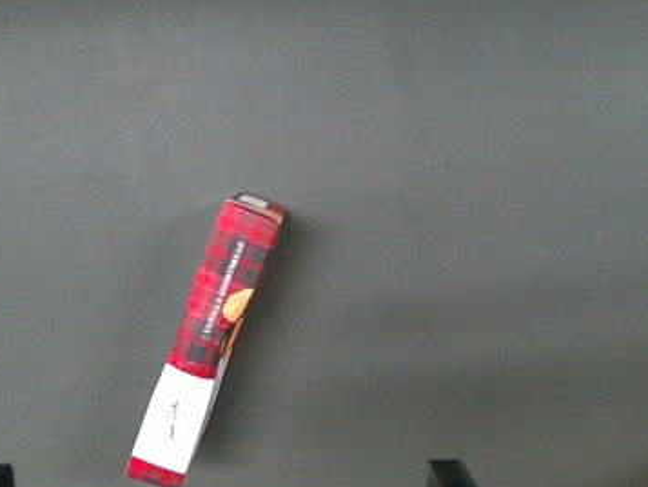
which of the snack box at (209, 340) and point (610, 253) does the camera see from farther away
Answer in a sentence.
Point (610, 253) is farther.
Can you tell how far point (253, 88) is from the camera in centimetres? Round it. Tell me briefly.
Estimated at 55 centimetres.
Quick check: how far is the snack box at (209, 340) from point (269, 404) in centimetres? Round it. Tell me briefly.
Looks like 12 centimetres.
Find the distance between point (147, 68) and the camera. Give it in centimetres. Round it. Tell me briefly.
54 centimetres from the camera.
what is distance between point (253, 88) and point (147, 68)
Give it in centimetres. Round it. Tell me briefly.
Best guess: 8 centimetres.
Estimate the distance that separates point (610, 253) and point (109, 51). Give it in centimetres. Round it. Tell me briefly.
Roughly 42 centimetres in a straight line.
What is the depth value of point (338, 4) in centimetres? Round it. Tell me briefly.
Close to 54 centimetres.
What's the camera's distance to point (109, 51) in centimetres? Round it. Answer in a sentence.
It's about 54 centimetres away.
